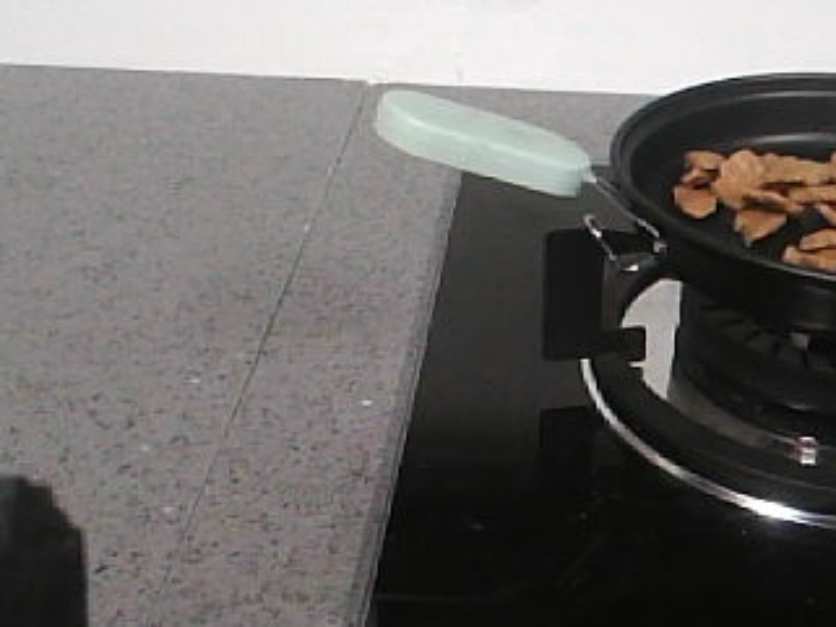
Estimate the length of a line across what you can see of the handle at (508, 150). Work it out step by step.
True span ≈ 6.7 cm
Edge pixels: (376, 111), (596, 176)
Span in the image = √((596 - 376)² + (176 - 111)²) = 229 px
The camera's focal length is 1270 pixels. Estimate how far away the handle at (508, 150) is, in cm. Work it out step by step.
Depth = focal length × true span / span in the image = 1270 × 6.7 / 229 = 37.2 cm
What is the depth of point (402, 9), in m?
0.675
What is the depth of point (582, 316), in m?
0.430
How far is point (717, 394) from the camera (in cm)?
42.4
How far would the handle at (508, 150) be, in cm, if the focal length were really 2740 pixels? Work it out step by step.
Depth = focal length × true span / span in the image = 2740 × 6.7 / 229 = 80.2 cm
